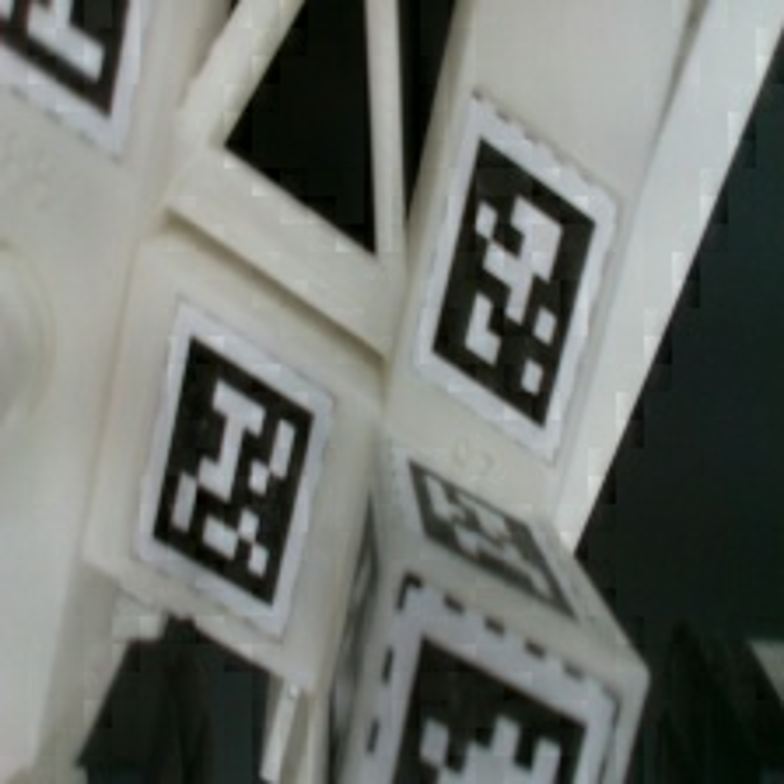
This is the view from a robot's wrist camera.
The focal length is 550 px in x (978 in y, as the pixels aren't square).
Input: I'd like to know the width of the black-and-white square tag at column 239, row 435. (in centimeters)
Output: 2.5cm
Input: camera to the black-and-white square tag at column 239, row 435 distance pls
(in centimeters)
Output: 8.8cm
